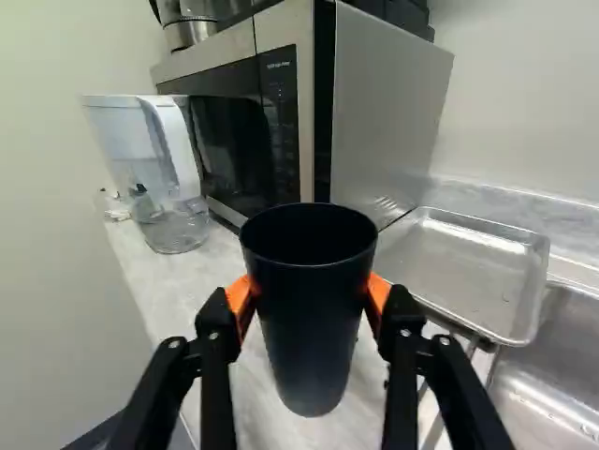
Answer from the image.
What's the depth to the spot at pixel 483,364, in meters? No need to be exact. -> Its depth is about 0.21 m.
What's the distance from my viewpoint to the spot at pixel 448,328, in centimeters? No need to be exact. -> Estimated at 25 cm.
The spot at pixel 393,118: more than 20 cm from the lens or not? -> yes
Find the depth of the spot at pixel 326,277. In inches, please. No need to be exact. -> I'd estimate 4 in.
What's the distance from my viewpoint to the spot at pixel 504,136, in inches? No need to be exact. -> Roughly 17 in from the viewpoint.
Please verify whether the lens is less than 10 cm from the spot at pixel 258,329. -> no
